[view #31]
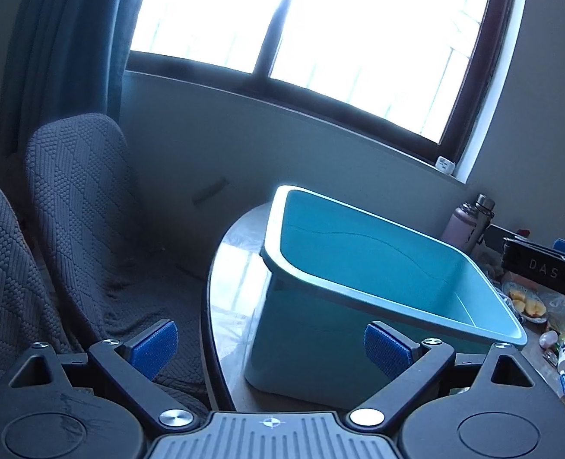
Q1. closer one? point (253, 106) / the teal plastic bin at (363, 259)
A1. the teal plastic bin at (363, 259)

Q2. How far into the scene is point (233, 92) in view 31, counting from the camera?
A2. approximately 873 mm

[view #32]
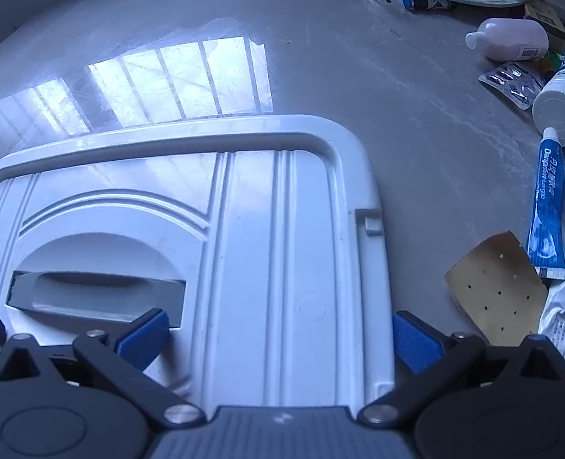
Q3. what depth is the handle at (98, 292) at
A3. approximately 152 mm

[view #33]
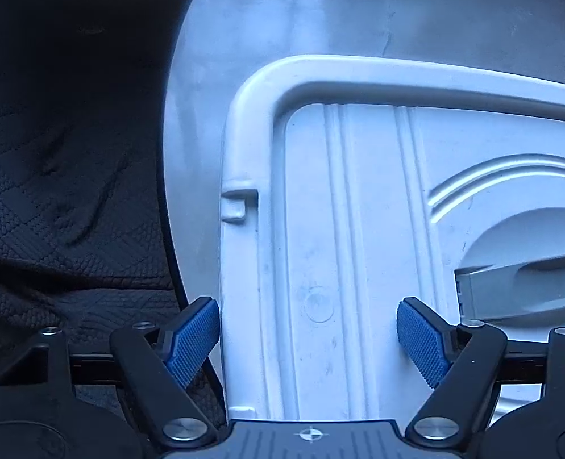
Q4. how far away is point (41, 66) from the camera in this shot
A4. approximately 632 mm

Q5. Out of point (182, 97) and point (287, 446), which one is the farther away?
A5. point (182, 97)

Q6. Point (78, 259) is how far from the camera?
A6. approximately 610 mm

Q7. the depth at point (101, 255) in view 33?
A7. approximately 629 mm

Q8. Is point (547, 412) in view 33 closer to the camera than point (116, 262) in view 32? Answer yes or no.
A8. yes

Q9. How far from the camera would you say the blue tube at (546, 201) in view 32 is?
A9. approximately 156 mm

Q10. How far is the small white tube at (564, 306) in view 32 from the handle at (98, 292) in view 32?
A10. approximately 238 mm

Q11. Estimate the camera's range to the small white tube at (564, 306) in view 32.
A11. approximately 127 mm

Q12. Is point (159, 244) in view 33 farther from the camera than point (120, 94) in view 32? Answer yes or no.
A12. yes

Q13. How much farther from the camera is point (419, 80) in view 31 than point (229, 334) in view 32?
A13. 826 mm

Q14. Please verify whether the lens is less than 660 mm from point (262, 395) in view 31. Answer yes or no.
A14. yes

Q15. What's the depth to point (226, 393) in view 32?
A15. approximately 126 mm

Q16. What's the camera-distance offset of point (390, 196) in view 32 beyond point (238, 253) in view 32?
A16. approximately 24 mm

